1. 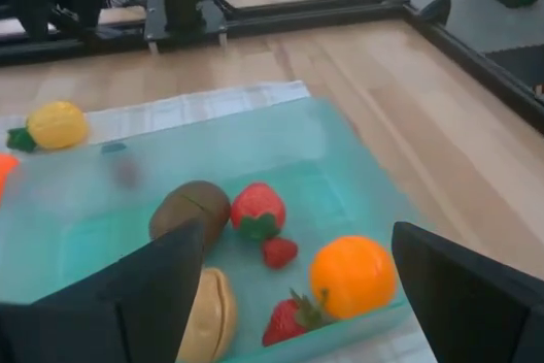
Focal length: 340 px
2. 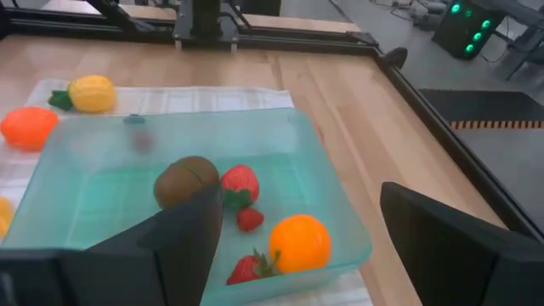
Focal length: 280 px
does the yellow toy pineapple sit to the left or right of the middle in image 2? left
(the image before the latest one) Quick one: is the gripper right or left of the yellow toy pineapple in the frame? right
